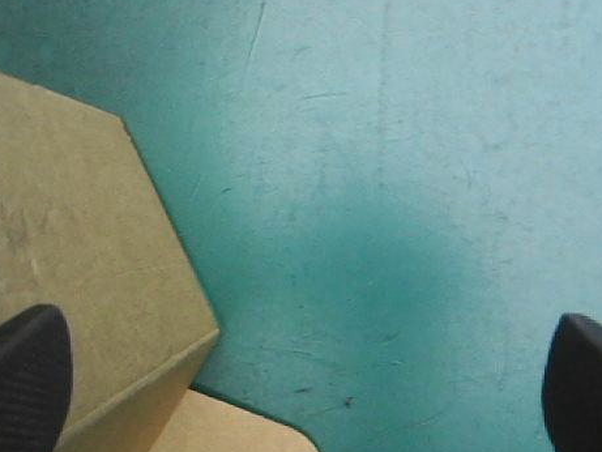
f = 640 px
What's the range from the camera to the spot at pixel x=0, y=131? 17.4 cm
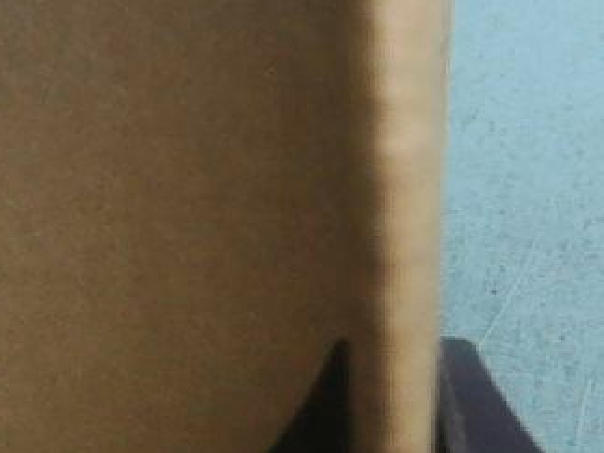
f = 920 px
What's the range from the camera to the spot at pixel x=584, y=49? 38.9 cm
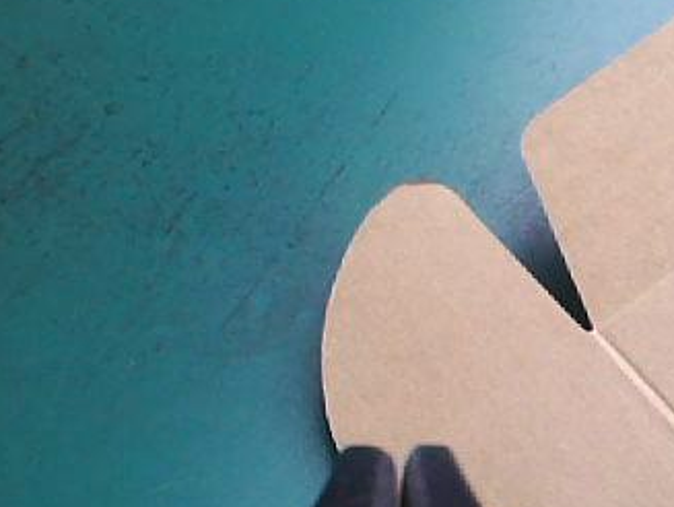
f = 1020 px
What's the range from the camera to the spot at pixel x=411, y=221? 41.7 cm
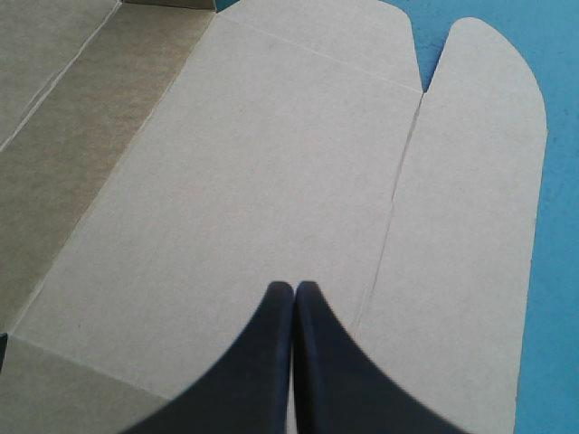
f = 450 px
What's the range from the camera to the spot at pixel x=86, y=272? 27.9 cm
